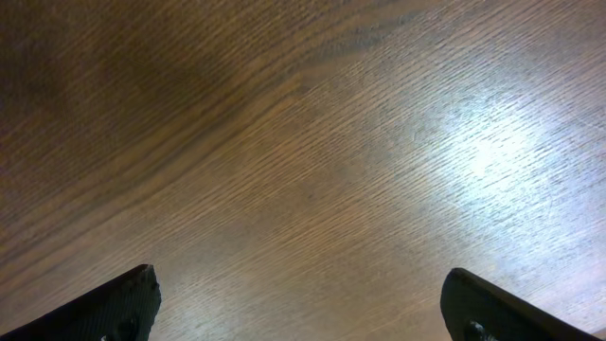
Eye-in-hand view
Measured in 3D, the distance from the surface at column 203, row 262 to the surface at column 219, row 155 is 3 inches.
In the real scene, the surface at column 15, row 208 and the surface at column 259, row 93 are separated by 6 inches, point to point.
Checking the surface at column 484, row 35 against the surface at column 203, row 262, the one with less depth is the surface at column 484, row 35.
